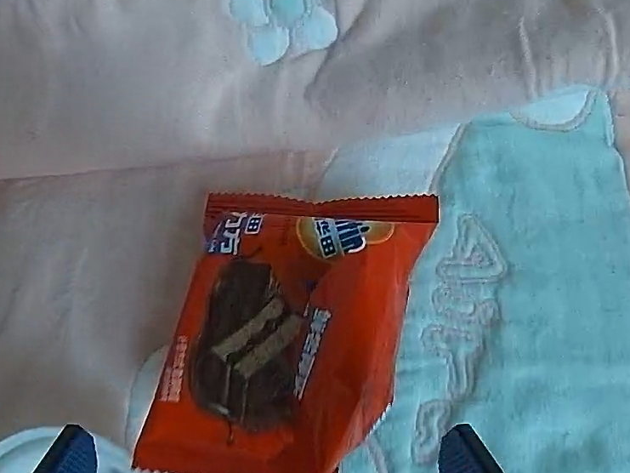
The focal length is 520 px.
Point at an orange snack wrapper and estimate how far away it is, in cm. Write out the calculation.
Pixel: (275, 377)
Edge pixels: (184, 305), (394, 359)
Apparent size = sqrt((394 - 184)^2 + (359 - 305)^2) = 217 px
Physical size ≈ 6.7 cm
Distance = focal length * physical size / apparent size = 520 * 6.7 / 217 = 16.1 cm
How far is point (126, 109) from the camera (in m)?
0.190
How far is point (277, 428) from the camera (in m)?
0.148
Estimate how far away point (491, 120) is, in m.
0.205
